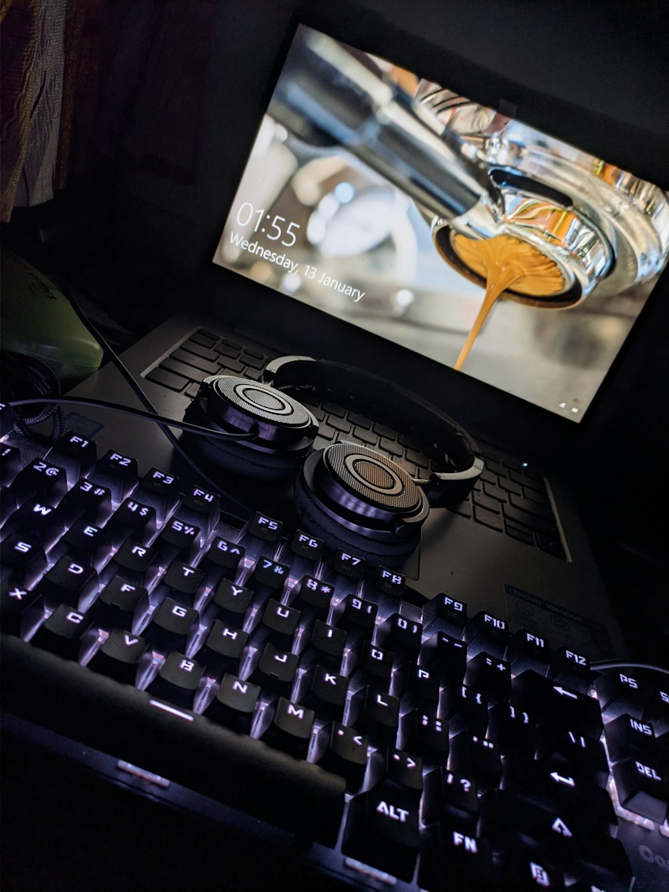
(1) Determine the distance from the point at (613, 308) to the laptop keyboard @ (487, 500).
Solution: A straight line from the point at (613, 308) to the laptop keyboard @ (487, 500) would be 6.4in long.
(2) Please estimate how far the headphone headband @ (393, 415) lies from the headphones @ (339, 468).
Solution: The distance of the headphone headband @ (393, 415) from the headphones @ (339, 468) is about 5.5in.
(3) I'd like to know which is nearer the camera: the headphone headband @ (393, 415) or the headphone ear cup @ (257, 417).
Solution: Of the headphone headband @ (393, 415) and the headphone ear cup @ (257, 417), nearest the camera position is the headphone ear cup.
(4) How much farther off is the laptop keyboard @ (487, 500) than the headphones @ (339, 468)?
Solution: The additional distance from the camera to the laptop keyboard @ (487, 500), beyond the headphones @ (339, 468), is 4.2in.
(5) The black keycap @ (178, 743) or the point at (389, 584), farther from camera?
Solution: In this photo, of the black keycap @ (178, 743) and the point at (389, 584), the more distant one is the point at (389, 584).
(6) Figure out whether the point at (6, 563) or the point at (434, 154) is nearer the camera.
Solution: Of the point at (434, 154) and the point at (6, 563), the one in front from the camera's view is the point at (6, 563).
